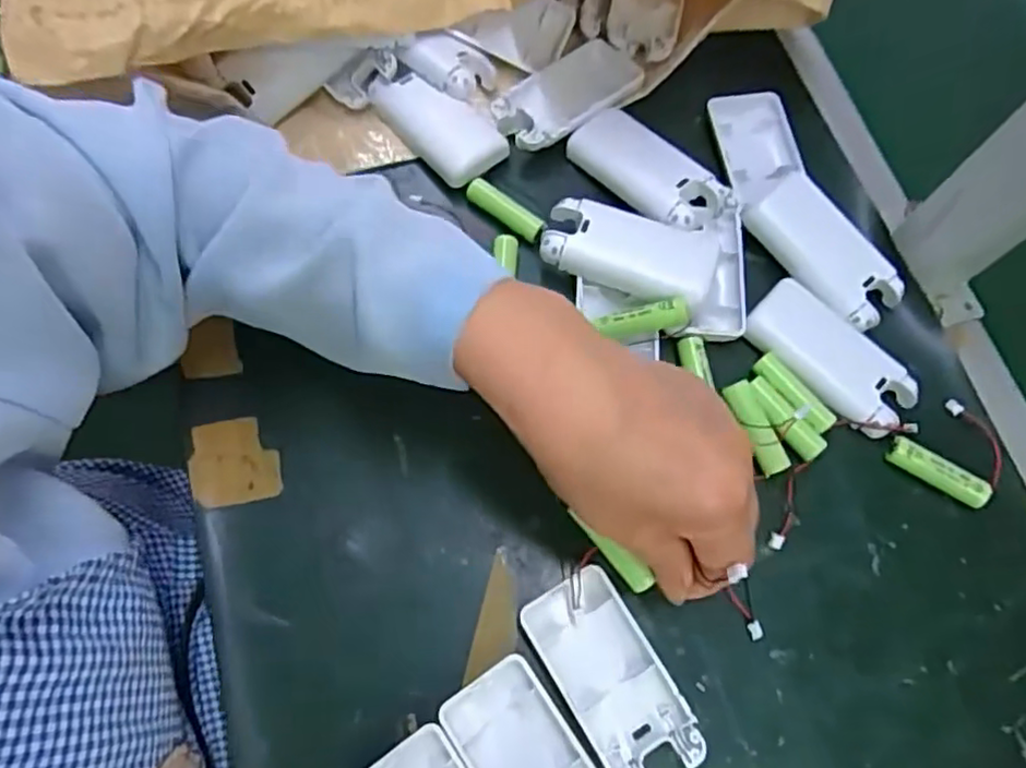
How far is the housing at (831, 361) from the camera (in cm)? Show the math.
Edges: (755, 306), (898, 423)
Actual size ~ 10.0 cm
Size in the image = sqrt((898 - 755)**2 + (423 - 306)**2) = 185 px
Focal length ~ 680 px
Distance from the camera = focal length * actual size / size in the image = 680 * 10.0 / 185 = 36.8 cm
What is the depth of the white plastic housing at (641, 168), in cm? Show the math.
Edges: (582, 125), (712, 218)
Actual size ~ 9.3 cm
Size in the image = sqrt((712 - 582)**2 + (218 - 125)**2) = 160 px
Distance from the camera = focal length * actual size / size in the image = 680 * 9.3 / 160 = 39.5 cm
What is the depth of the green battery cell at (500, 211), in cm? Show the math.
Edges: (468, 185), (540, 235)
Actual size ~ 5.1 cm
Size in the image = sqrt((540 - 468)**2 + (235 - 185)**2) = 88 px
Distance from the camera = focal length * actual size / size in the image = 680 * 5.1 / 88 = 39.4 cm
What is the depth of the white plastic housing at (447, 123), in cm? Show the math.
Edges: (377, 75), (485, 172)
Actual size ~ 8.7 cm
Size in the image = sqrt((485 - 377)**2 + (172 - 75)**2) = 145 px
Distance from the camera = focal length * actual size / size in the image = 680 * 8.7 / 145 = 40.8 cm
